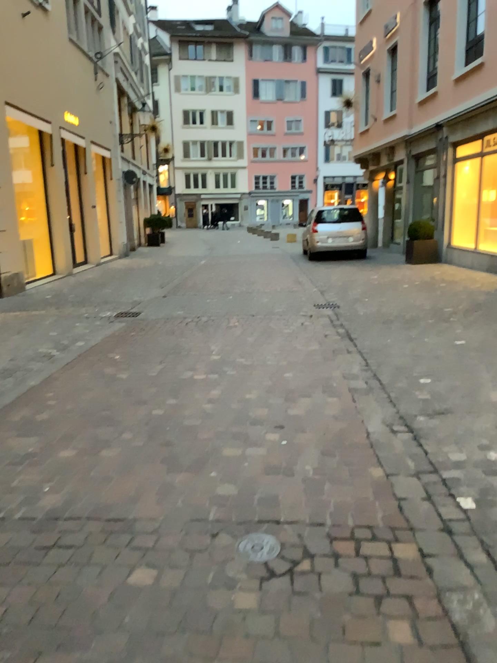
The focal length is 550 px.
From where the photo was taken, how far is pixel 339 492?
8.48ft

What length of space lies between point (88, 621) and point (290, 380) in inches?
106

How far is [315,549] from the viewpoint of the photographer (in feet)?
7.02

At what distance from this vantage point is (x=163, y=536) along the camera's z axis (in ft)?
7.34

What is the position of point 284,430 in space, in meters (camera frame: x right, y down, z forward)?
(0.23, 0.65, 3.34)

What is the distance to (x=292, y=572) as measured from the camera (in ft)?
6.56

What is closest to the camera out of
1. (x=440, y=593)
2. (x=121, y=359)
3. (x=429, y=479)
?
(x=440, y=593)

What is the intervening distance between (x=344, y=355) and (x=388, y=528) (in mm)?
2697

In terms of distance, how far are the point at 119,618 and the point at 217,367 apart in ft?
9.57

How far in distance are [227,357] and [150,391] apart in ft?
3.26

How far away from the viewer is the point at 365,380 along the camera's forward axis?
4.23 meters

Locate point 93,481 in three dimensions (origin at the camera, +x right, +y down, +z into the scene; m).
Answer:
(-0.77, 0.79, 2.72)

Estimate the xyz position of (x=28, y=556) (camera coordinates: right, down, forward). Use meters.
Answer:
(-0.86, 0.91, 2.14)

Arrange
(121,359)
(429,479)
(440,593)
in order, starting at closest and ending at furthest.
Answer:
(440,593), (429,479), (121,359)

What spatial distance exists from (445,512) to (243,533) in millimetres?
904

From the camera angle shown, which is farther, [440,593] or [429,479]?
[429,479]

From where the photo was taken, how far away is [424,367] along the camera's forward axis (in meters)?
4.43

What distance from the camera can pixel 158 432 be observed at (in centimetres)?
333

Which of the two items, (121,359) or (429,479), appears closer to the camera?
(429,479)

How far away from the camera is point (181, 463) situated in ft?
9.53

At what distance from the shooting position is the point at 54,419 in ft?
11.9

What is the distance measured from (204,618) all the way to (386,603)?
610mm
